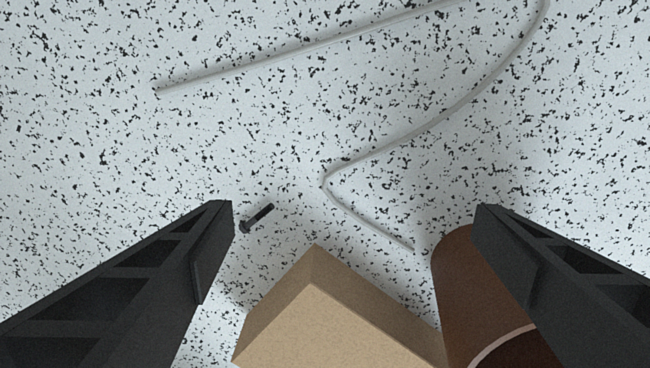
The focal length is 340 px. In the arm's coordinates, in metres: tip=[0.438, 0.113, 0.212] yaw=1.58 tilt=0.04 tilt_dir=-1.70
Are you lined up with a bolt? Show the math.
Bolt: pixel (255, 218)
Spot straight below the gripper: (346, 134)
Offset right in the picture: about -0.060 m
Offset up in the picture: about -0.059 m
Picture right, in the arm's axes = (cos(yaw), sin(yaw)) = (cos(1.58), sin(1.58)) = (-0.009, 1.000)
Picture up, in the arm's axes = (-sin(yaw), cos(yaw)) = (-1.000, -0.009)
Move = offset right * picture right + offset up * picture up = -0.060 * (-0.009, 1.000) + (-0.059) * (-1.000, -0.009) = (0.060, -0.059) m
New position = tip + move = (0.438, 0.113) + (0.060, -0.059) = (0.498, 0.054) m
Length of the move = sqrt(0.060^2 + (-0.059)^2) = 0.084 m
Lined up (within 0.02 m)? 0.084 >= 0.02, so no
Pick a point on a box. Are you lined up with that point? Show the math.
Box: pixel (333, 323)
Spot straight below the gripper: (346, 134)
Offset right in the picture: about -0.005 m
Offset up in the picture: about -0.112 m
Picture right, in the arm's axes = (cos(yaw), sin(yaw)) = (cos(1.58), sin(1.58)) = (-0.009, 1.000)
Picture up, in the arm's axes = (-sin(yaw), cos(yaw)) = (-1.000, -0.009)
Move = offset right * picture right + offset up * picture up = -0.005 * (-0.009, 1.000) + (-0.112) * (-1.000, -0.009) = (0.112, -0.004) m
New position = tip + move = (0.438, 0.113) + (0.112, -0.004) = (0.550, 0.109) m
Length of the move = sqrt(0.112^2 + (-0.004)^2) = 0.112 m
Lined up (within 0.02 m)? 0.112 >= 0.02, so no
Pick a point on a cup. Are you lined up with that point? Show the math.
Cup: pixel (481, 311)
Spot straight below the gripper: (346, 134)
Offset right in the picture: about 0.064 m
Offset up in the picture: about -0.064 m
Picture right, in the arm's axes = (cos(yaw), sin(yaw)) = (cos(1.58), sin(1.58)) = (-0.009, 1.000)
Picture up, in the arm's axes = (-sin(yaw), cos(yaw)) = (-1.000, -0.009)
Move = offset right * picture right + offset up * picture up = 0.064 * (-0.009, 1.000) + (-0.064) * (-1.000, -0.009) = (0.063, 0.065) m
New position = tip + move = (0.438, 0.113) + (0.063, 0.065) = (0.501, 0.178) m
Length of the move = sqrt(0.063^2 + 0.065^2) = 0.091 m
Lined up (within 0.02 m)? 0.091 >= 0.02, so no
